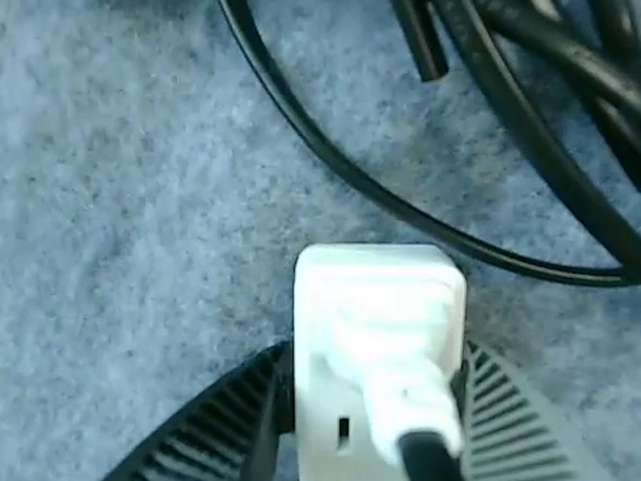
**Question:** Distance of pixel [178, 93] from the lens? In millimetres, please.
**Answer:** 122 millimetres

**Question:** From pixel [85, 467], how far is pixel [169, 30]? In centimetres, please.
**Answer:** 11.4 centimetres

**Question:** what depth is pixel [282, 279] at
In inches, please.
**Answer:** 4.9 inches

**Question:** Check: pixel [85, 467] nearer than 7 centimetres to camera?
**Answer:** No

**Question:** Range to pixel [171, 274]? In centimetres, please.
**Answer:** 13.5 centimetres

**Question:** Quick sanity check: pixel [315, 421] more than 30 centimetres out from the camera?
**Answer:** No

